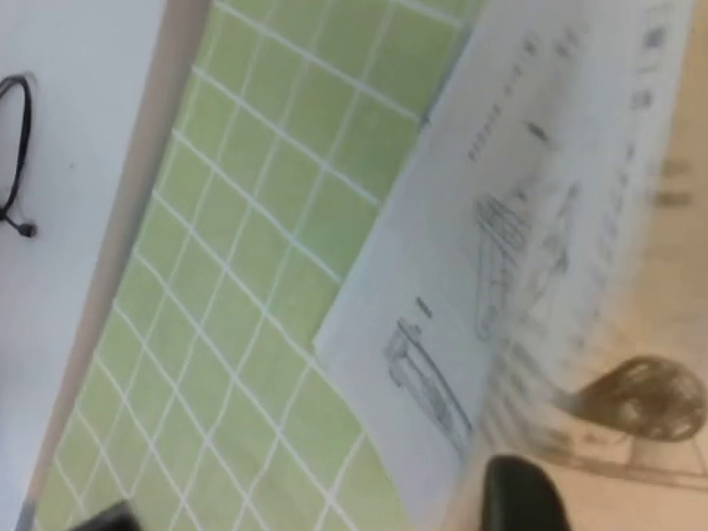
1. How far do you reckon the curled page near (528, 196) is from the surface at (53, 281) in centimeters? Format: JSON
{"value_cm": 47}
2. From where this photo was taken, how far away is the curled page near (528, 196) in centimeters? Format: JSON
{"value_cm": 33}
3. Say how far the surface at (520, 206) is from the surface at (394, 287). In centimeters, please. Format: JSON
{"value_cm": 7}
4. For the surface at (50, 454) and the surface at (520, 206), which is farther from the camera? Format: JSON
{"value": "surface at (50, 454)"}
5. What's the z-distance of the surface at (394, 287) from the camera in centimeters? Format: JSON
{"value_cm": 38}
